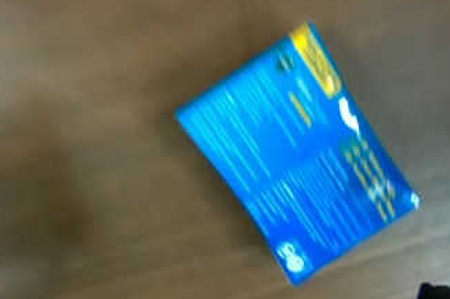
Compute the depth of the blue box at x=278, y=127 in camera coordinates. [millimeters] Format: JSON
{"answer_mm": 226}

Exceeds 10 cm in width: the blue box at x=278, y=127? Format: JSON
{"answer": false}

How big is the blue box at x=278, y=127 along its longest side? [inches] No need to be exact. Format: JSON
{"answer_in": 4}

